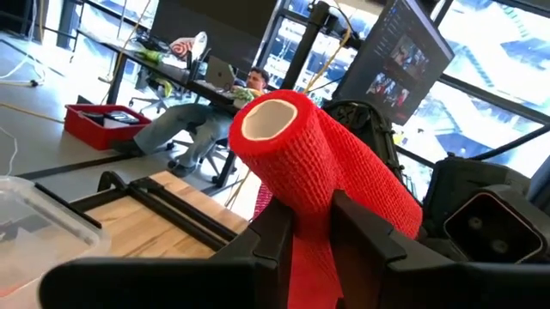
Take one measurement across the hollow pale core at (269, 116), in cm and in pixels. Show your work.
Actual size ≈ 1.8 cm
Edge pixels: (248, 138), (285, 101)
Apparent size = √((285 - 248)² + (138 - 101)²) = 52 px
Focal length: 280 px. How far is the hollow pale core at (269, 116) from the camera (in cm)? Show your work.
Depth = focal length × actual size / apparent size = 280 × 1.8 / 52 = 9.7 cm
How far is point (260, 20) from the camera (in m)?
3.110
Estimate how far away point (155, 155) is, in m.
2.465
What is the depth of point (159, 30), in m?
3.398
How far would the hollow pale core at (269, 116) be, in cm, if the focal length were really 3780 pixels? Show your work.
Depth = focal length × actual size / apparent size = 3780 × 1.8 / 52 = 130.8 cm
